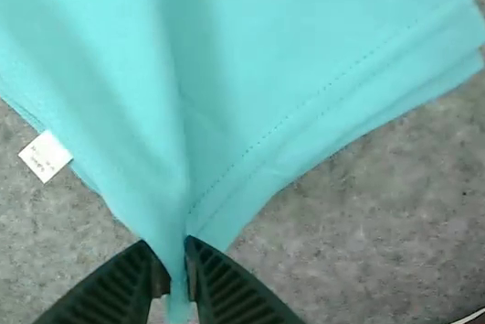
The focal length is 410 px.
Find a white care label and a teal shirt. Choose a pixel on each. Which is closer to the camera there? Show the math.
White care label: pixel (46, 156), depth ≈ 16.9 cm
Teal shirt: pixel (207, 69), depth ≈ 14.4 cm
Compare the depths: 14.4 < 16.9
Answer: teal shirt
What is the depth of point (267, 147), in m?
0.151
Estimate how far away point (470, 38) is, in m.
0.139
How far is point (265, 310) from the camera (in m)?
0.098
